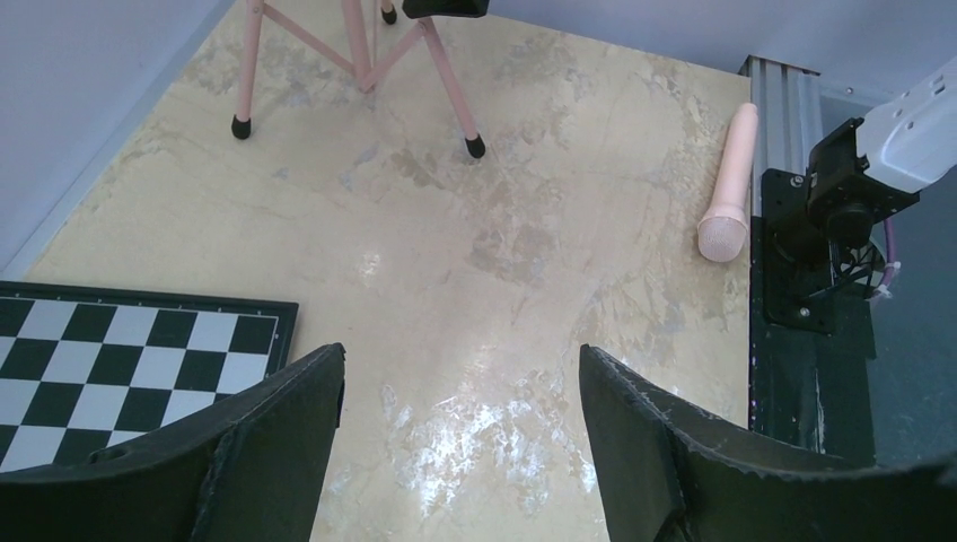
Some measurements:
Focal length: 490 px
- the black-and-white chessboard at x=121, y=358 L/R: Left.
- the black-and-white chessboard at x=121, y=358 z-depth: 412 mm.
